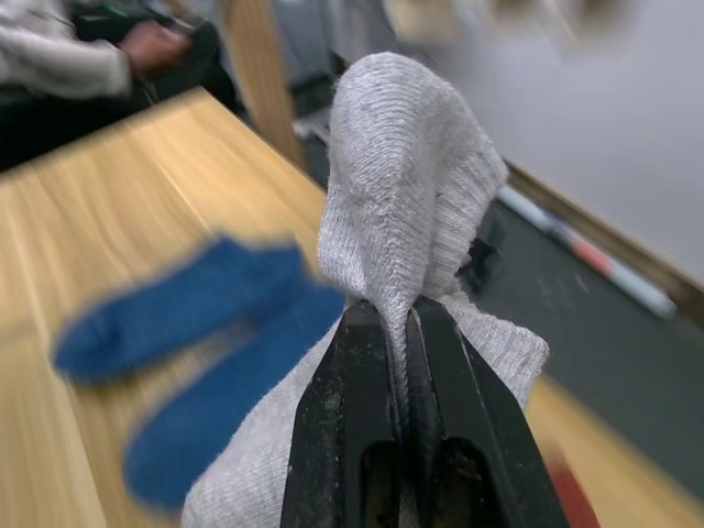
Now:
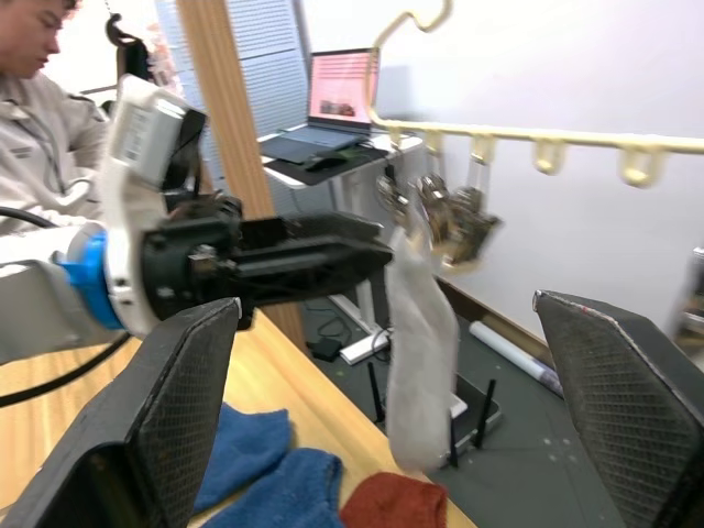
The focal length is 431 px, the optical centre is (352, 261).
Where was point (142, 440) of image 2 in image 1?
on the gripper
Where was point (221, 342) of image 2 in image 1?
on the gripper
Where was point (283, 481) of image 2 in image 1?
[299, 316]
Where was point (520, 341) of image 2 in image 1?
[527, 192]
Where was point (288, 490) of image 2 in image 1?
[306, 325]
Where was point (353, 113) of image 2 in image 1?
out of view
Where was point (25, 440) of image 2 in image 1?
[6, 278]
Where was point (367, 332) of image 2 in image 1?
hidden
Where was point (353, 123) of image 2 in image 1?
out of view
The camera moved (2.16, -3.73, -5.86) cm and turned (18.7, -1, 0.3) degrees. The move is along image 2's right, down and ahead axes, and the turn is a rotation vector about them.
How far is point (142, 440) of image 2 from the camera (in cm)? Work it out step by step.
In image 1: it moves with the camera, so can't triangulate
Depth by eye ≈ 6.0 cm
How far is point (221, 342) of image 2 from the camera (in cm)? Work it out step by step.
In image 1: it moves with the camera, so can't triangulate
Depth by eye ≈ 9.2 cm
